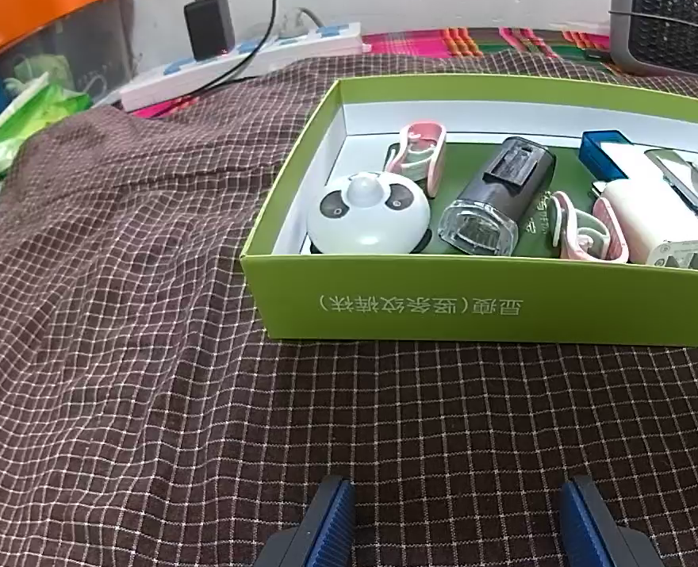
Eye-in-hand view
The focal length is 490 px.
What distance is the surface at (331, 332) from the camera at? Reply in plain English.
Answer:
About 15.4 cm from the camera.
Distance of the surface at (667, 392) from the lens? Reply in plain English.
Answer:
Estimated at 12.2 cm.
Does the camera see the surface at (134, 402) from a shorter distance than the surface at (223, 165)? Return a boolean.
Answer:
True
Which one is farther, camera-wise: the surface at (112, 227) or the surface at (602, 224)? Reply in plain English.
Answer:
The surface at (112, 227) is deeper.
How far away from the viewer does the surface at (89, 533) sit? Reply in plain English.
Answer:
Depth: 11.9 cm.
